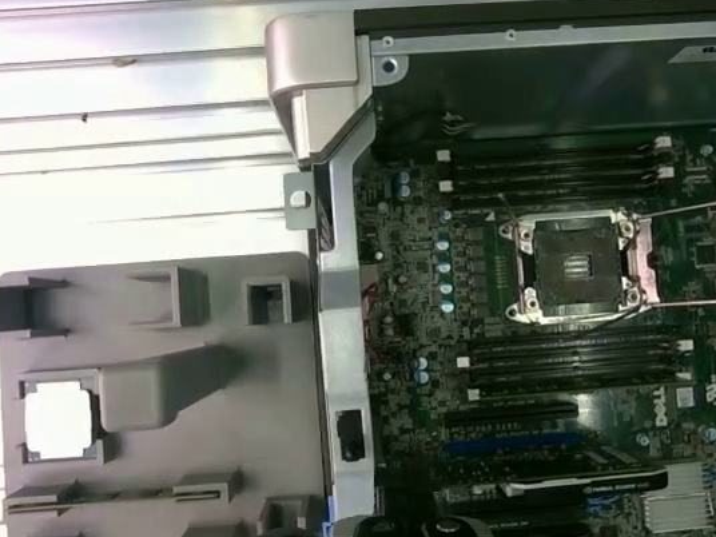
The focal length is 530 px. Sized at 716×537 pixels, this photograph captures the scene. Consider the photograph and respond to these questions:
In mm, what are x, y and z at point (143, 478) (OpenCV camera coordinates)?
(-148, 145, 361)

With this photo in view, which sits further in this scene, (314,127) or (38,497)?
(38,497)

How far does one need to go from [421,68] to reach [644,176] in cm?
21.1

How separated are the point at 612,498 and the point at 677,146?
9.68 inches

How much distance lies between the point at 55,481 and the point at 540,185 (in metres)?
0.390

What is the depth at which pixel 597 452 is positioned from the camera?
0.312 metres

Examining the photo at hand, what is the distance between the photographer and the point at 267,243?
1.239 ft

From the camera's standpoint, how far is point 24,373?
0.359m

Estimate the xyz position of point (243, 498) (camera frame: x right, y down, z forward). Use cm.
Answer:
(-7.9, 15.9, 35.9)

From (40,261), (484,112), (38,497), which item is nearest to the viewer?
(484,112)

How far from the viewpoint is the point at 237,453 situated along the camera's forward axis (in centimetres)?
36.2

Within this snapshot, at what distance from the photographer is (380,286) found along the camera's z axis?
357mm

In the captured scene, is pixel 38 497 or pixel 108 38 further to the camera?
pixel 108 38

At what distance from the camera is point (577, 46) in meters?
0.217

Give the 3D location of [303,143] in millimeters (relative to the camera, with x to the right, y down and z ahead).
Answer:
(-22, -51, 220)

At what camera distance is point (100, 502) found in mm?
353

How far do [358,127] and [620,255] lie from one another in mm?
225

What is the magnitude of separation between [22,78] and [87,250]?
135 mm

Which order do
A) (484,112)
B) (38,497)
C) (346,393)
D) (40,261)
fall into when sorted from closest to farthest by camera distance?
(346,393) < (484,112) < (38,497) < (40,261)

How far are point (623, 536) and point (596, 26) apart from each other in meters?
0.320

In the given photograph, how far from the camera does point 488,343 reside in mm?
350

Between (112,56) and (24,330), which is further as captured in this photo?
(112,56)

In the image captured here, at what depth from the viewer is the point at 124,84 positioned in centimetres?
38.9
